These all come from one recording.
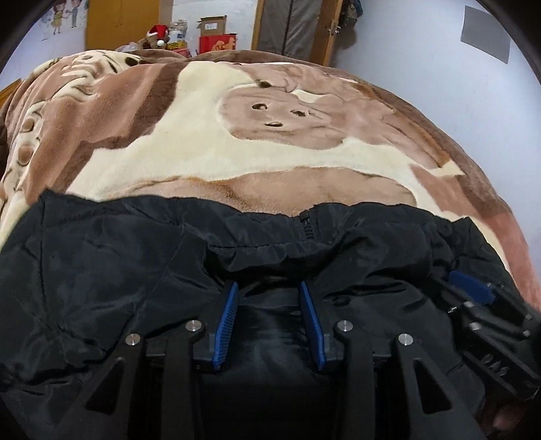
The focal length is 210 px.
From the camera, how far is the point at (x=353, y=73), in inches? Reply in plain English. Depth: 61.2 inches.
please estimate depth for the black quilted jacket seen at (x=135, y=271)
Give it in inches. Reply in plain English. Estimated at 4.9 inches.
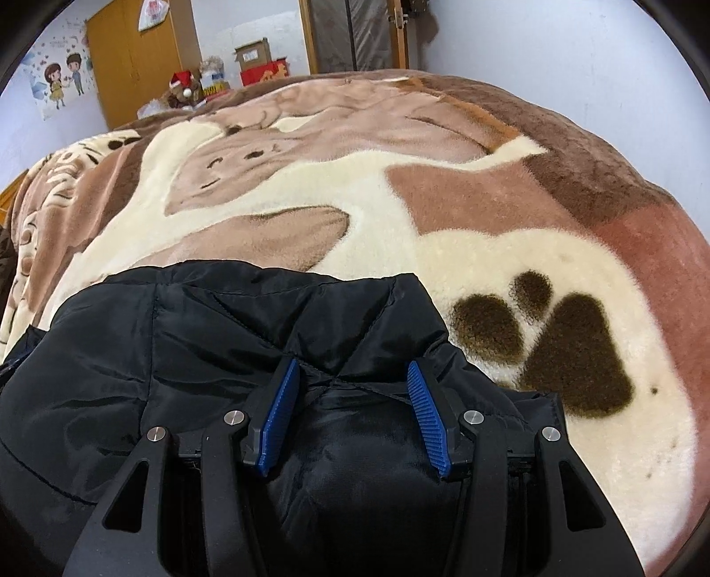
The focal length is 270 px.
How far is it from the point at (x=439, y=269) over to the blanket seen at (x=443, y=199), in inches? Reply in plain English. approx 3.2 inches
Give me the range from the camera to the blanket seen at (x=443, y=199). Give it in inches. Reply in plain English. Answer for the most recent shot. It's about 8.1 inches away.
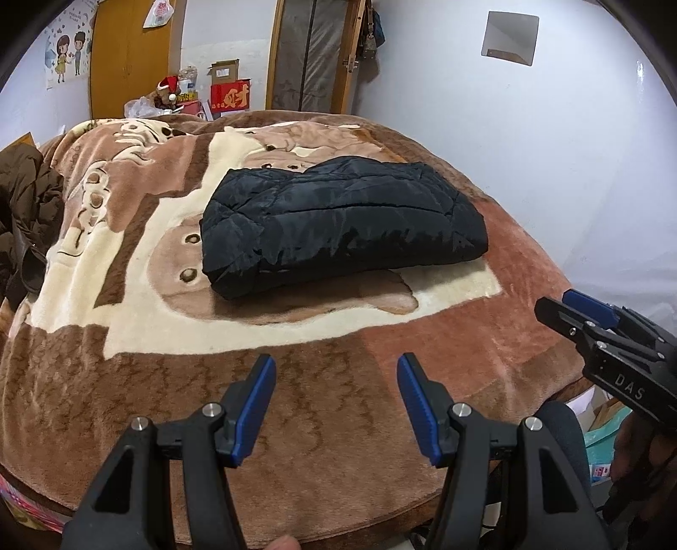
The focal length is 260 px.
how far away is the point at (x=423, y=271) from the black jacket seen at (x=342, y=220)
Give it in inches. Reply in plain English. Looks like 7.6 inches.
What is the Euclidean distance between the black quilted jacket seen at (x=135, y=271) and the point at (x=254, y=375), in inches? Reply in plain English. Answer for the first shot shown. Somewhere around 4.1 inches.
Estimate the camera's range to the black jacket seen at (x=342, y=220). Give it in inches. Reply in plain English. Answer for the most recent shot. It's roughly 13.7 inches from the lens.
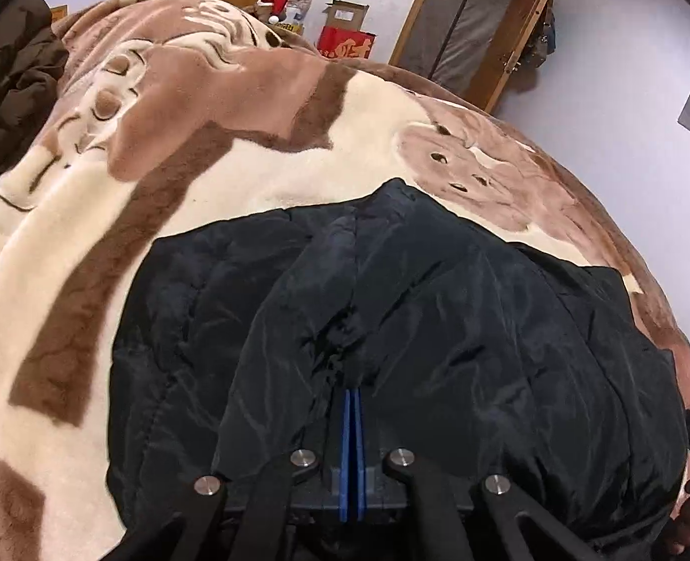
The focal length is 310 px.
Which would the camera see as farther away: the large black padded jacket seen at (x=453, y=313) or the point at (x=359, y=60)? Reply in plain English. The point at (x=359, y=60) sits farther back.
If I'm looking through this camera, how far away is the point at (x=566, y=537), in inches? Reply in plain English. Depth: 1.3 inches.
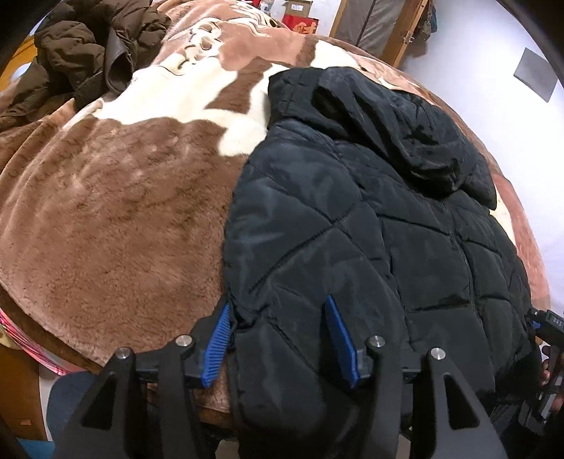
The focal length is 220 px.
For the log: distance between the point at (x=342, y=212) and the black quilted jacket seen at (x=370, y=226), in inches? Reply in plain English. Approximately 1.1 inches.
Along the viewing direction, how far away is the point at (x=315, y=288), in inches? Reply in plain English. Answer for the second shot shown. The camera is 5.3 inches from the point at (x=315, y=288).
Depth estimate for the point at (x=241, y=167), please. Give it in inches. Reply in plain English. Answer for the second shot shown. Approximately 13.0 inches.
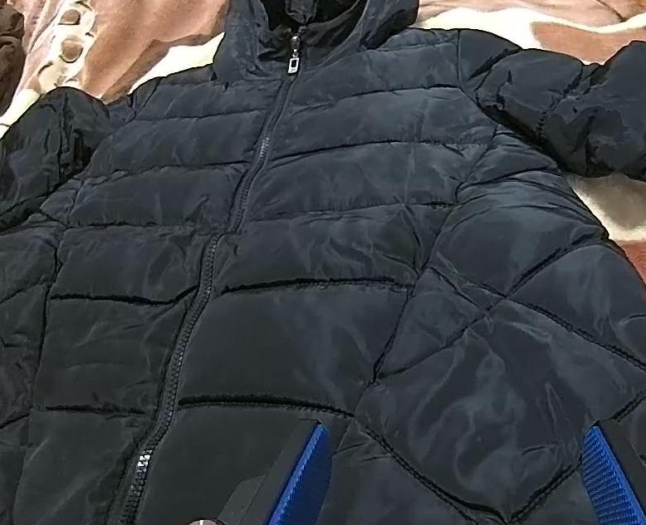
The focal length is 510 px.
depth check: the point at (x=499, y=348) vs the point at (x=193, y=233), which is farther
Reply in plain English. The more distant is the point at (x=193, y=233).
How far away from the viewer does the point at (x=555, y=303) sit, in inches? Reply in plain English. It's about 8.7 inches away.
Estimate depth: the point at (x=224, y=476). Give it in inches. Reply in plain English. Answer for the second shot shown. 2.0 inches or so.
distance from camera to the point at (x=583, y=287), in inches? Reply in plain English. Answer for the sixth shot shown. 8.6 inches from the camera.
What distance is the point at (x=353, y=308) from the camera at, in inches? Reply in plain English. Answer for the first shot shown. It's about 4.7 inches away.
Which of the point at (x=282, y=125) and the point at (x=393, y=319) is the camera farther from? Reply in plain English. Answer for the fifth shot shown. The more distant is the point at (x=282, y=125).
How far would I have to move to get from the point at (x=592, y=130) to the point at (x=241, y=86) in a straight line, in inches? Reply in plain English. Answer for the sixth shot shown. ~13.7 inches
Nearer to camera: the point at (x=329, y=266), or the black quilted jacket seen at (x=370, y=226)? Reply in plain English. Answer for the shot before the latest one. The point at (x=329, y=266).
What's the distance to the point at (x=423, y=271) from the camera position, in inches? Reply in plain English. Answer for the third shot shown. 17.9 inches.
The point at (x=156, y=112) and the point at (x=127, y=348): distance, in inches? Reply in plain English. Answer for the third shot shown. It comes to 74.2 inches.
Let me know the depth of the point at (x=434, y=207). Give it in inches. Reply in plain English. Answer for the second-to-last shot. Its depth is about 8.7 inches.
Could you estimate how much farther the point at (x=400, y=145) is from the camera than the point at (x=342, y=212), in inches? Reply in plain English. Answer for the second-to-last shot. Approximately 2.9 inches.
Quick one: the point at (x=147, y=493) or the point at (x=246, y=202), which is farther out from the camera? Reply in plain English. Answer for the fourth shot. The point at (x=246, y=202) is the more distant one.
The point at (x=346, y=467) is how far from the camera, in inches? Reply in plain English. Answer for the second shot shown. Roughly 3.6 inches.
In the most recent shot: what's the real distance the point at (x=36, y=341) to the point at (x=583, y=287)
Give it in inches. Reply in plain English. About 13.9 inches, straight-line.
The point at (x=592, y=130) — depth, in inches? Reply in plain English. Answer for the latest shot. It's about 13.0 inches away.
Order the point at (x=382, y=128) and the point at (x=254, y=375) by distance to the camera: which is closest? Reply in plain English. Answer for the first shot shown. Looks like the point at (x=254, y=375).
